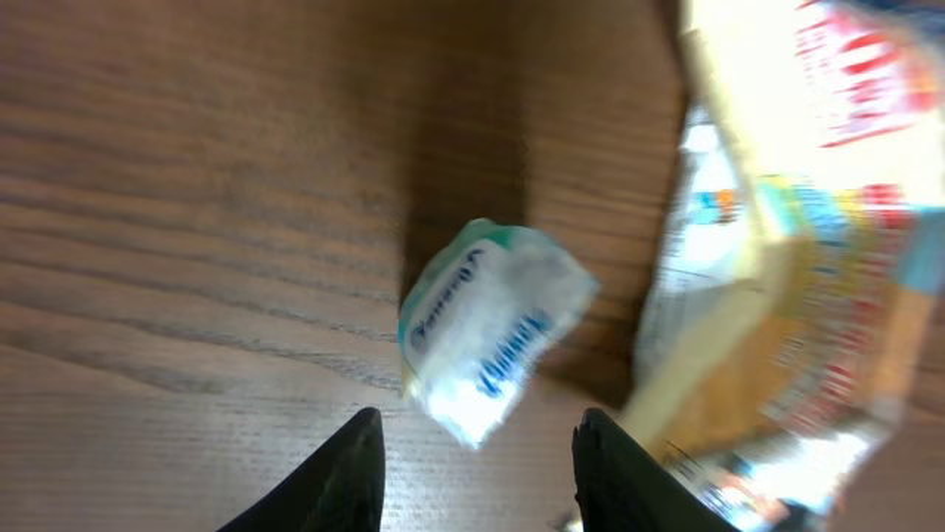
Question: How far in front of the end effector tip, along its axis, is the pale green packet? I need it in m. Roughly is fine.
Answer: 0.03m

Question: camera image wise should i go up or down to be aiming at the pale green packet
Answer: up

